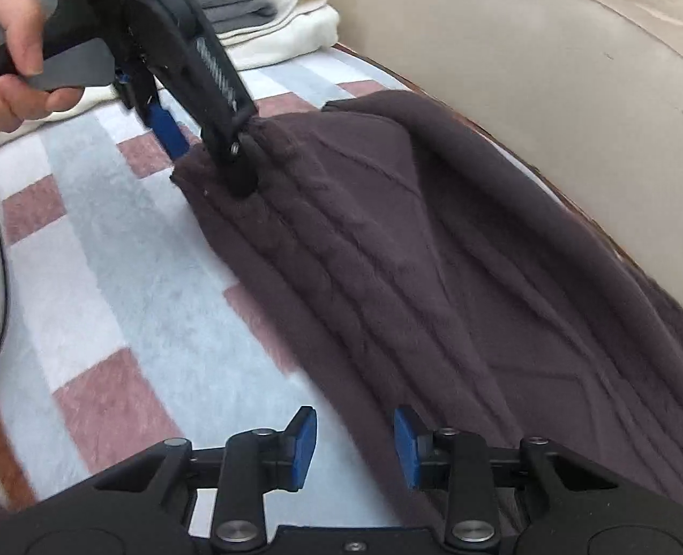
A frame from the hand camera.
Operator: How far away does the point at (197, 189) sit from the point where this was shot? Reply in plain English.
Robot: Roughly 0.25m.
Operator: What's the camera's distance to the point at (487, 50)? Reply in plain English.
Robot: That's 0.37m.
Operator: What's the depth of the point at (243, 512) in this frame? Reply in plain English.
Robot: Its depth is about 0.06m.
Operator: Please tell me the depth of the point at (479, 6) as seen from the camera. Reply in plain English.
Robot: I'd estimate 0.34m.
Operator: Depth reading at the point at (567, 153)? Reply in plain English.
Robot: Roughly 0.36m.
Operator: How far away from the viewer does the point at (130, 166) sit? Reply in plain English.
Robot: I'd estimate 0.29m.
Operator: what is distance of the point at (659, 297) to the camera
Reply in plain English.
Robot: The camera is 0.26m from the point at (659, 297).
